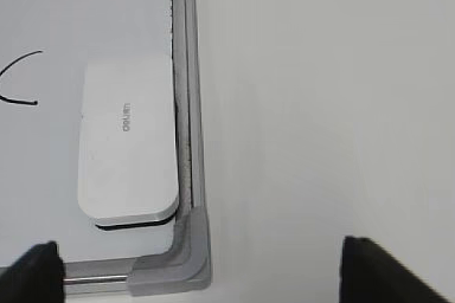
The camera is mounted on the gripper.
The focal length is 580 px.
How much more must the gripper move forward for its fingers to be level with the grey corner cap at <179, 265>, in centimeters? Round it.
18 centimeters.
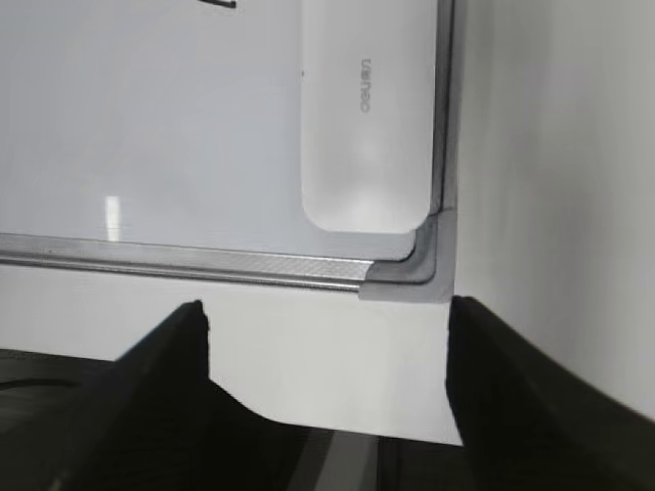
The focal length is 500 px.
How much more must the gripper move forward for its fingers to be level with the eraser at <365, 113>, in centimeters? Round it.
13 centimeters.
